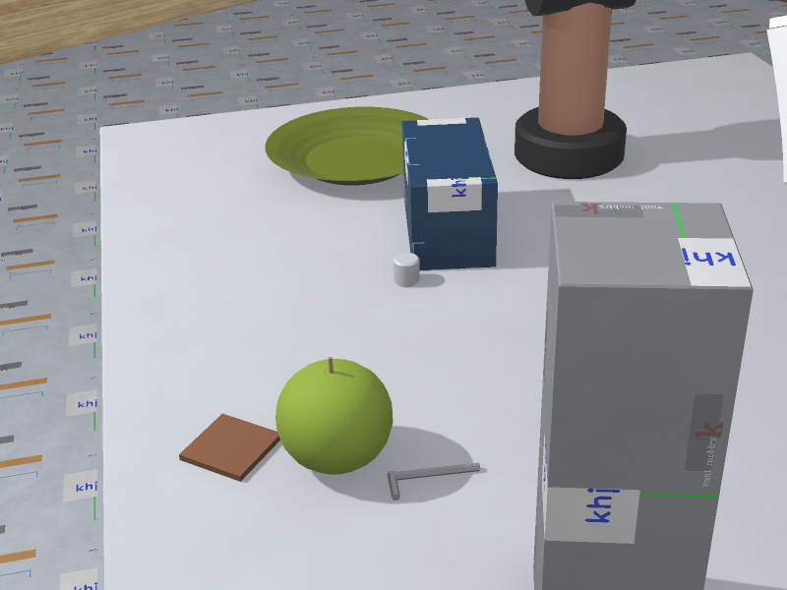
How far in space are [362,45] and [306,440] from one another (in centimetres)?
342.1

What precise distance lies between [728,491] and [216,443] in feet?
0.998

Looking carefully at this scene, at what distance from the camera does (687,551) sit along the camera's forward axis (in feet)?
1.565

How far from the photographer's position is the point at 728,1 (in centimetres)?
420.7

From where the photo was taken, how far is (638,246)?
435 millimetres

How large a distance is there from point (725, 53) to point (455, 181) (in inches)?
125.18

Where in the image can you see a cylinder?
(406, 269)

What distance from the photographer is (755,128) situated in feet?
3.495

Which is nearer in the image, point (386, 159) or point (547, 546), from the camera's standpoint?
point (547, 546)

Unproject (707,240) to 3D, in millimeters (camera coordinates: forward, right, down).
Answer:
(437, 125, -22)

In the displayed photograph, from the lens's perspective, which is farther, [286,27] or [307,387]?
[286,27]

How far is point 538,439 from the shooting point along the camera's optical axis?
676 mm

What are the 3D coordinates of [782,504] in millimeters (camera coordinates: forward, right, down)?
(620, 219, 118)

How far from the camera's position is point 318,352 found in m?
0.763

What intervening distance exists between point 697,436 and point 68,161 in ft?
9.574

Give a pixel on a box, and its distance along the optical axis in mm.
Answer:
(636, 392), 435 mm

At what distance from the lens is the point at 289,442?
63.0 cm

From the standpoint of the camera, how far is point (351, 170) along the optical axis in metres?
1.003

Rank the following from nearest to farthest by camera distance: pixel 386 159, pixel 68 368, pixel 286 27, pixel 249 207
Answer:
pixel 249 207 → pixel 386 159 → pixel 68 368 → pixel 286 27
